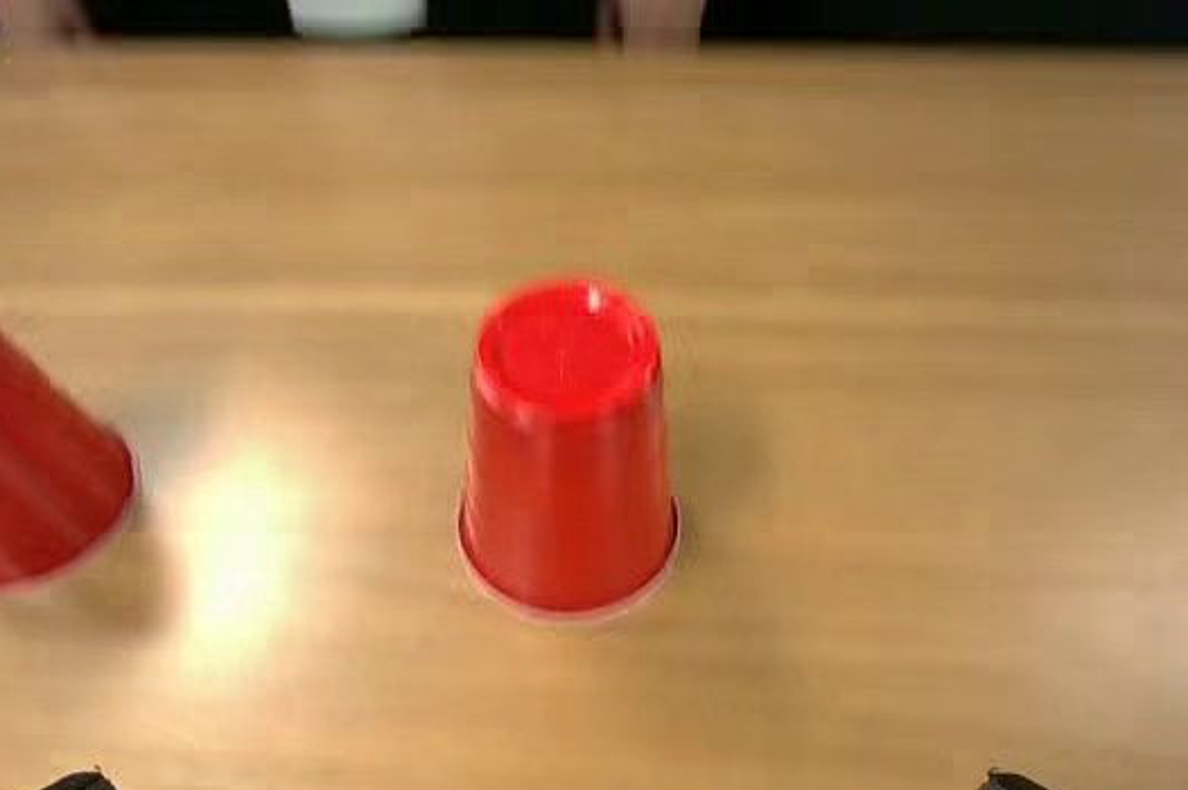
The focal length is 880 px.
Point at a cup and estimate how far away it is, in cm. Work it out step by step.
Location: (568, 508)
Opposite edges: (468, 448), (665, 448)
Apparent size = 665 − 468 = 197 px
Actual size ≈ 7.1 cm
Depth = focal length × actual size / apparent size = 880 × 7.1 / 197 = 31.7 cm
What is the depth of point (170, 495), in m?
0.401
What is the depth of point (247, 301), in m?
0.465
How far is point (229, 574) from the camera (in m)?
0.379
